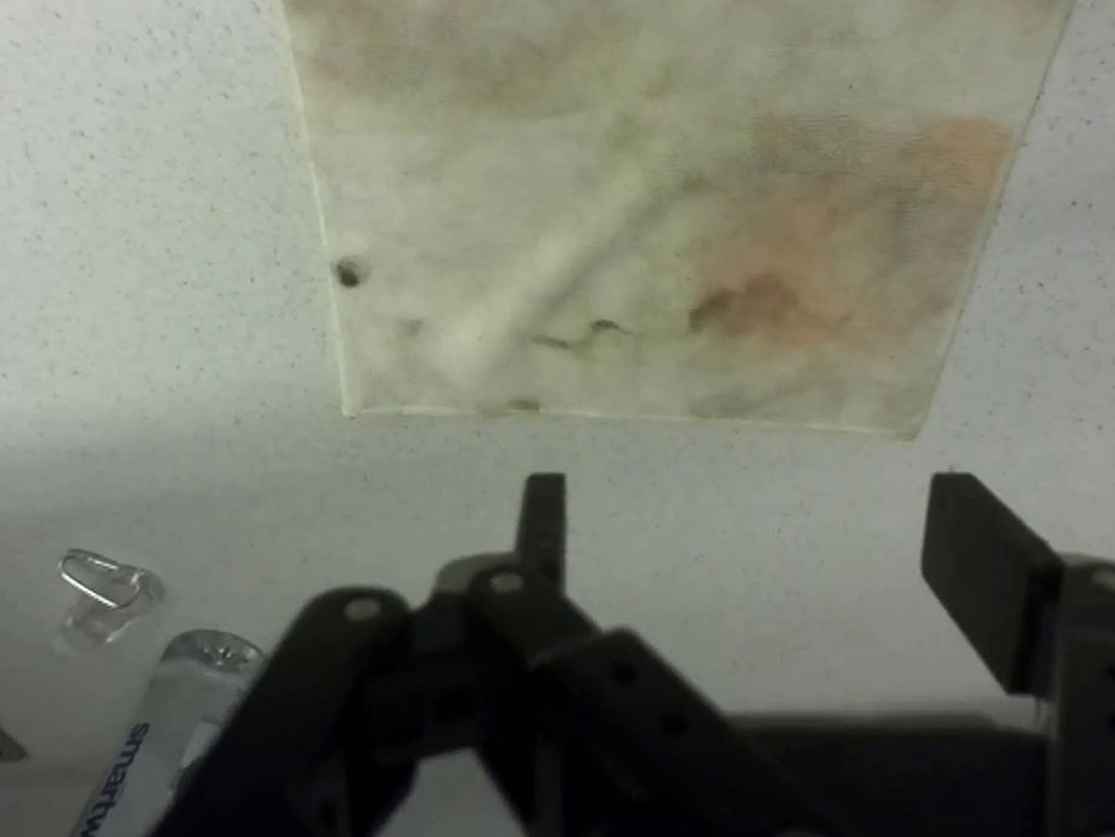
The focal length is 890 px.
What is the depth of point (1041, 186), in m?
0.36
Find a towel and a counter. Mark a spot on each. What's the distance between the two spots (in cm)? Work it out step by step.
Towel: pixel (657, 196), depth ≈ 37.8 cm
Counter: pixel (75, 244), depth ≈ 41.6 cm
Difference in the image plane ≈ 26.8 cm
Depth difference = 41.6 − 37.8 = 3.8 cm
Total distance = √(difference in the image plane² + depth difference²) = √(26.8² + 3.8²) = 27.1 cm
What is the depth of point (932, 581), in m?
0.16
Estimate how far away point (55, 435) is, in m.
0.50
